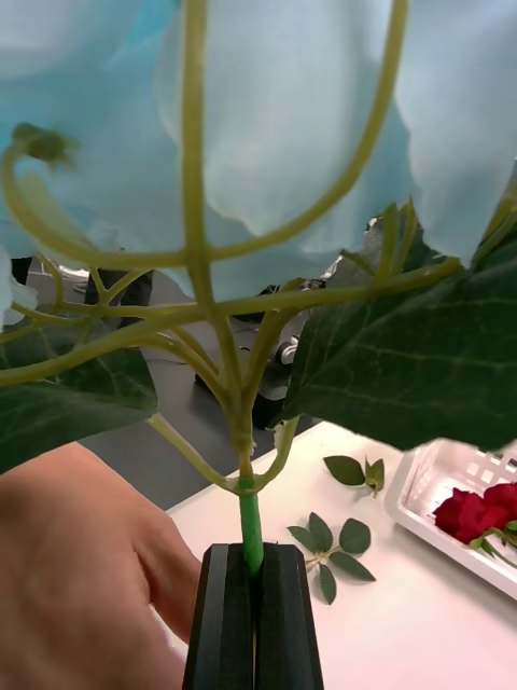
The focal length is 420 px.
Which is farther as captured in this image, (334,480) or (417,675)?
(334,480)

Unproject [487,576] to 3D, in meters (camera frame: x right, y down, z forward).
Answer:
(0.291, 0.291, 0.526)

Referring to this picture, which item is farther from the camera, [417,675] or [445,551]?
[445,551]

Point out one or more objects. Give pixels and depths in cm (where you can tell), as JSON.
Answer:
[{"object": "fluffy light-blue artificial flower", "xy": [268, 130]}, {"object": "blue flower", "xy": [303, 130]}, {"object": "white worktop", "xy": [432, 636], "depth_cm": 45.9}, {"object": "white plastic tray", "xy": [428, 520]}, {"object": "white box", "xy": [432, 481], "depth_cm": 73.2}]

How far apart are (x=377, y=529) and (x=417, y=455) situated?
0.392 feet

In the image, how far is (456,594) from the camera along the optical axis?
1.713ft

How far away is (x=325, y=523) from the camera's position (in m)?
0.56

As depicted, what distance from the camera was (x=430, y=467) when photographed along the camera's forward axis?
2.444ft

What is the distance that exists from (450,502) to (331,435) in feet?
0.86

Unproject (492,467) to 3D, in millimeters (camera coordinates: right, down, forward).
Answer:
(423, 219, 750)

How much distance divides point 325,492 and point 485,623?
247mm

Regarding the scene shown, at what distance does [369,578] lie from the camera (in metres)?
0.51

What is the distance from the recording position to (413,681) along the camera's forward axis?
407mm

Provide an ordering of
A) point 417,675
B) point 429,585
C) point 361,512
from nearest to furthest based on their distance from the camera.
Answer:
point 417,675 → point 429,585 → point 361,512

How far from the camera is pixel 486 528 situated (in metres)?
0.56

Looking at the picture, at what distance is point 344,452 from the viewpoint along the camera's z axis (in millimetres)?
759

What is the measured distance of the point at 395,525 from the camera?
0.61 meters

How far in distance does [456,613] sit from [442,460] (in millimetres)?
318
